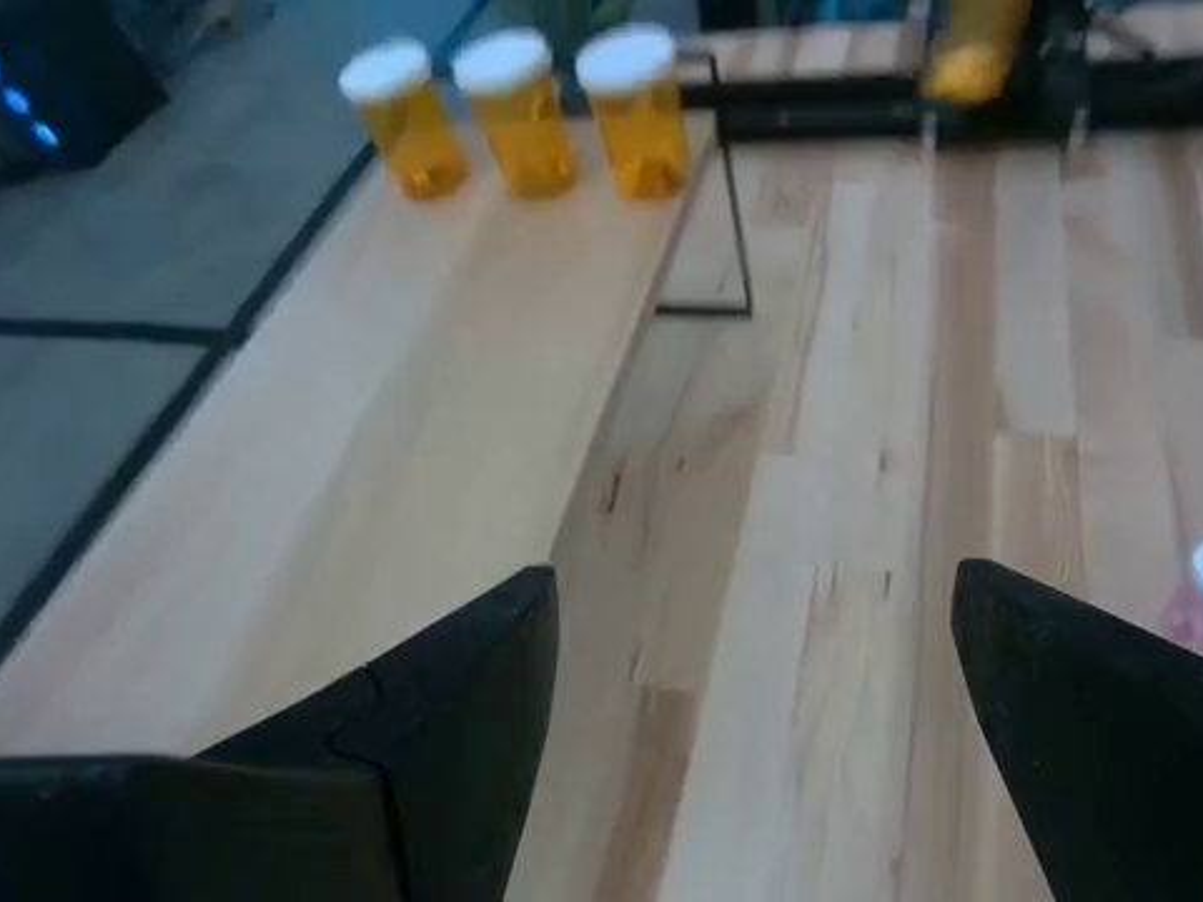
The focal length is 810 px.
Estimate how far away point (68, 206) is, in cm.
265.4
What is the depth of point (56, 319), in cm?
226.2
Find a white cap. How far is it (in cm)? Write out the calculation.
Pixel: (630, 53)
Edge pixels: (577, 75), (674, 42)
Apparent size = sqrt((674 - 577)^2 + (75 - 42)^2) = 102 px
Actual size: about 4.6 cm
Depth = focal length * actual size / apparent size = 810 * 4.6 / 102 = 36.5 cm
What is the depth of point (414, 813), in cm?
6.3
